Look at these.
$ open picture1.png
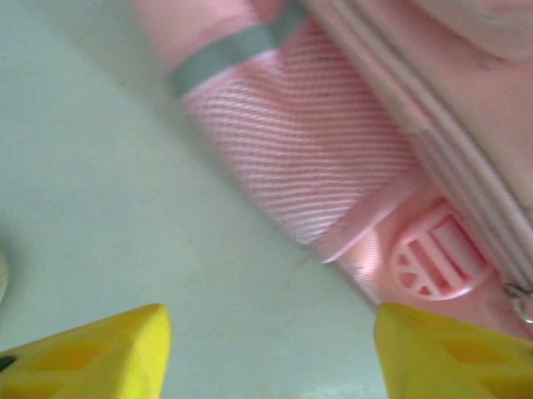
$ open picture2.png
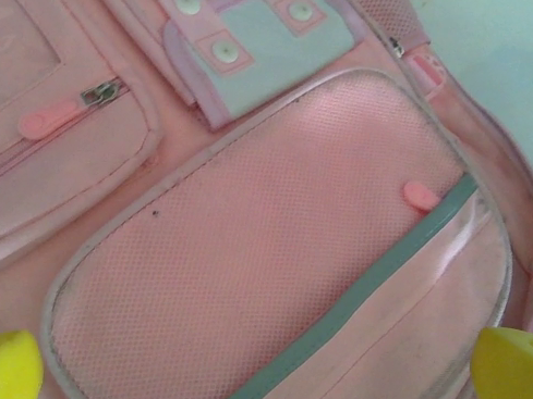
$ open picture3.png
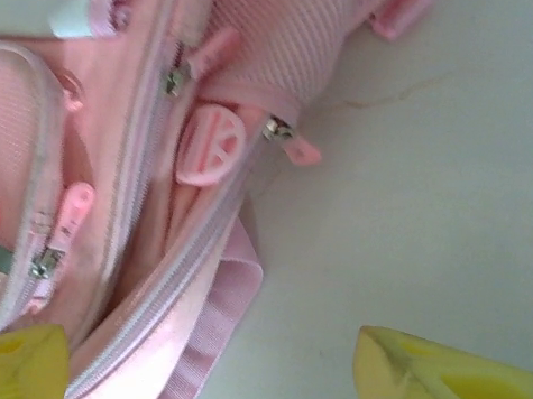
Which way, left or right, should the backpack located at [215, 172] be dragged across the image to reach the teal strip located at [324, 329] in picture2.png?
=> Right.
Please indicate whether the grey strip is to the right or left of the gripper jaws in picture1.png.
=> Left.
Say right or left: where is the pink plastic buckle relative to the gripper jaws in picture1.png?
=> Right.
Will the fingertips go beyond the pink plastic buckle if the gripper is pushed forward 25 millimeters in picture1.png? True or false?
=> False.
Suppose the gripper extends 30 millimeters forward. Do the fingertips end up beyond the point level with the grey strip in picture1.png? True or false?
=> False.
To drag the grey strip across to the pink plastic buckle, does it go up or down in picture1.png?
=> Down.
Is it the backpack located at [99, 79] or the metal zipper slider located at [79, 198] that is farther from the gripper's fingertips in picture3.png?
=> The backpack.
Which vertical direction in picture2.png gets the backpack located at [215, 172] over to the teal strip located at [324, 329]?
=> Down.
